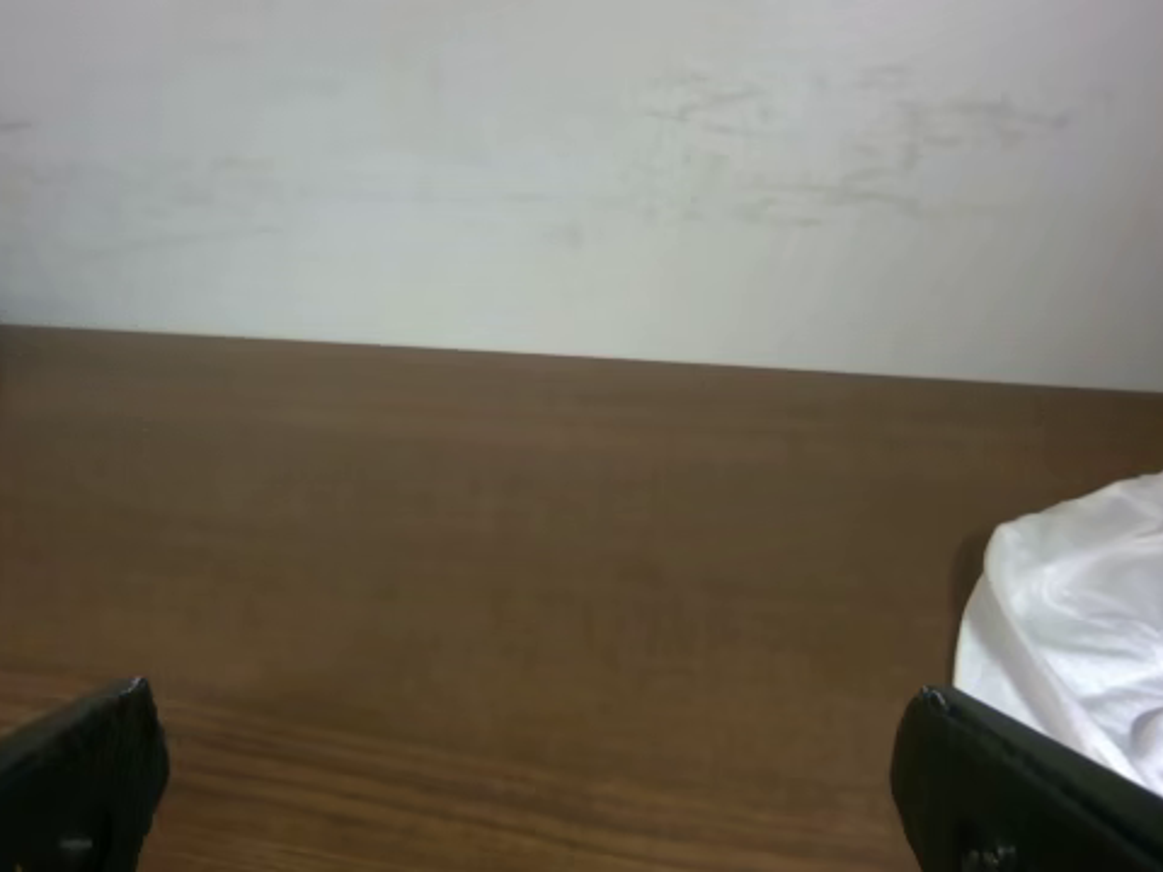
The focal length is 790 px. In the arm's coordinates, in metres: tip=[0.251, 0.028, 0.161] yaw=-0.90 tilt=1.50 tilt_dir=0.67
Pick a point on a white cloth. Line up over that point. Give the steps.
White cloth: at (1135, 628)
Going straight down, the gripper lands: below the picture
Gap right in the picture: about 0.257 m
Gap up in the picture: about 0.188 m
Picture right, in the arm's axes = (cos(yaw), sin(yaw)) = (cos(-0.90), sin(-0.90)) = (0.622, -0.783)
Picture up, in the arm's axes = (-sin(yaw), cos(yaw)) = (0.783, 0.622)
Move = gap right * picture right + gap up * picture up = 0.257 * (0.622, -0.783) + 0.188 * (0.783, 0.622) = (0.307, -0.084) m
Target = tip + move = (0.251, 0.028) + (0.307, -0.084) = (0.558, -0.056) m
Distance to move = sqrt(0.307^2 + (-0.084)^2) = 0.318 m
Lined up before the move (within 0.02 m)? 0.318 >= 0.02, so no
